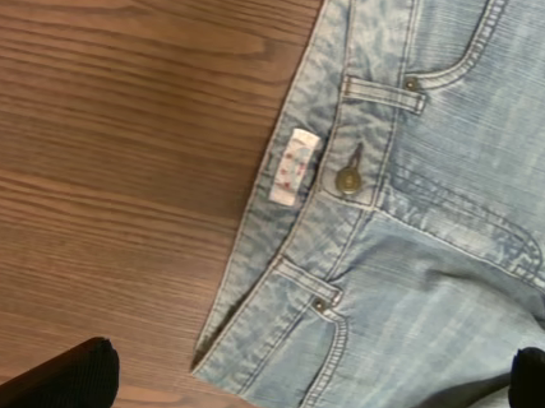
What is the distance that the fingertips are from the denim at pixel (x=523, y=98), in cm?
25.5 centimeters
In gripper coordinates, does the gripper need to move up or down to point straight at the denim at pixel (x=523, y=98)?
up
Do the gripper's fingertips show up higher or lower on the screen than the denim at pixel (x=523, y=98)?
lower
